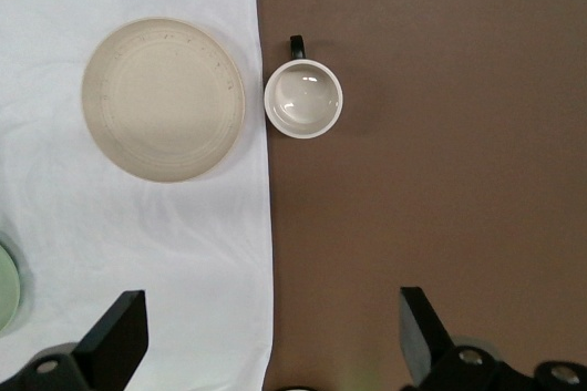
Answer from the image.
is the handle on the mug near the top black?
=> Yes, its handle is black.
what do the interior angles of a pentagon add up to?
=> 540 degrees
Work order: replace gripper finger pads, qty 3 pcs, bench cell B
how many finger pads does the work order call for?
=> 3 pcs
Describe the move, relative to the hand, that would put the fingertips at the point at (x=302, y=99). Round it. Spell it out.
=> Right by two centimetres, up by seven centimetres and forward by forty-four centimetres.
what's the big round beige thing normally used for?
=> serving food
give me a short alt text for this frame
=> Overhead view of a beige plate on white cloth and a mug on a brown surface, with gripper fingers at the bottom.
